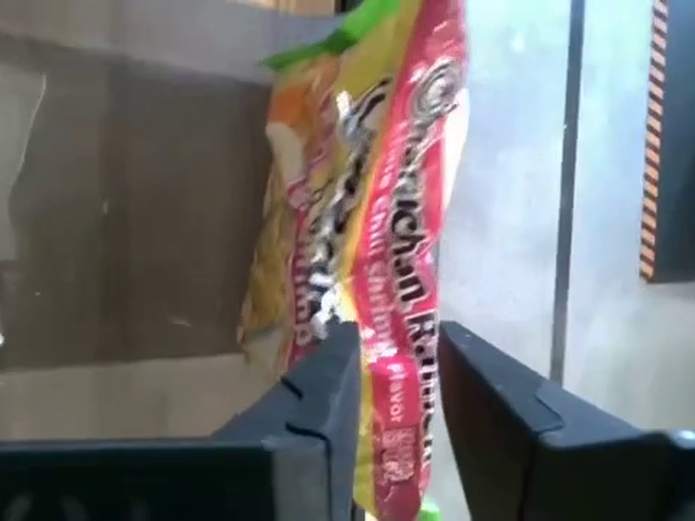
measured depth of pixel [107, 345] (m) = 0.19
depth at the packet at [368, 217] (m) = 0.12
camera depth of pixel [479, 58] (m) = 1.38
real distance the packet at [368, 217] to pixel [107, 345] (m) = 0.13
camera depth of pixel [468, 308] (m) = 1.41
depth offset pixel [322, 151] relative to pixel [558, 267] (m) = -1.46
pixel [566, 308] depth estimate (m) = 1.64
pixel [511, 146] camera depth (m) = 1.46
